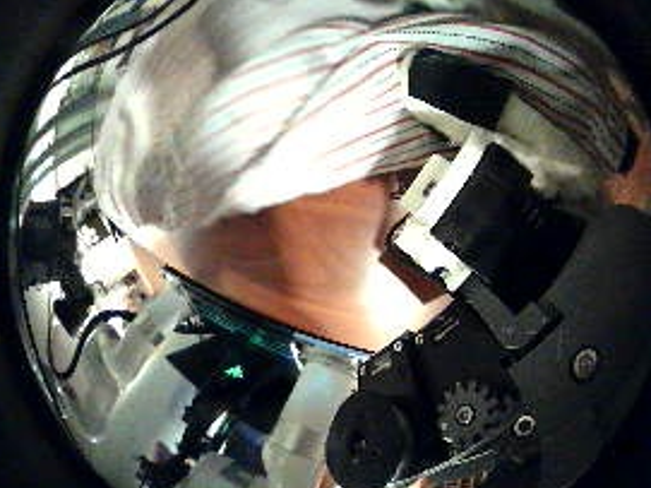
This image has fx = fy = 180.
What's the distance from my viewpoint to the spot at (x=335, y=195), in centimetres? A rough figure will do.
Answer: About 9 centimetres.
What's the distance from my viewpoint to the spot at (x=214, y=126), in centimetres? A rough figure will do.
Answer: About 9 centimetres.
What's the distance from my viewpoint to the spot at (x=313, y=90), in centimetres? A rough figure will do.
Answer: About 7 centimetres.
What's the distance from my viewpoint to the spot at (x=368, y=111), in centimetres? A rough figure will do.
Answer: About 6 centimetres.
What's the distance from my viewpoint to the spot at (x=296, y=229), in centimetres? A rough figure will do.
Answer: About 10 centimetres.
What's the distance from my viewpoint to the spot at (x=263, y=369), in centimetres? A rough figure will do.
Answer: About 40 centimetres.
